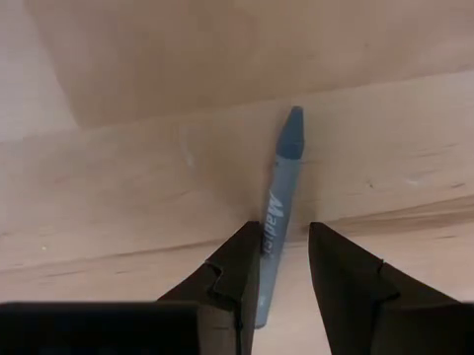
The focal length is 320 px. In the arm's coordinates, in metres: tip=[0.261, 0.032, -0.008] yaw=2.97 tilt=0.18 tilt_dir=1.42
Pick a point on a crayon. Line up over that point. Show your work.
Crayon: pixel (278, 201)
Spot straight below the gripper: (287, 234)
Offset right in the picture ~ -0.003 m
Offset up in the picture ~ 0.014 m
Picture right, in the arm's axes = (cos(yaw), sin(yaw)) = (cos(2.97), sin(2.97)) = (-0.985, 0.171)
Picture up, in the arm's axes = (-sin(yaw), cos(yaw)) = (-0.171, -0.985)
Move = offset right * picture right + offset up * picture up = -0.003 * (-0.985, 0.171) + 0.014 * (-0.171, -0.985) = (0.001, -0.014) m
New position = tip + move = (0.261, 0.032) + (0.001, -0.014) = (0.262, 0.018) m
Length of the move = sqrt(0.001**2 + (-0.014)**2) = 0.014 m
Already lined up (within 0.02 m)? 0.014 < 0.02, so yes
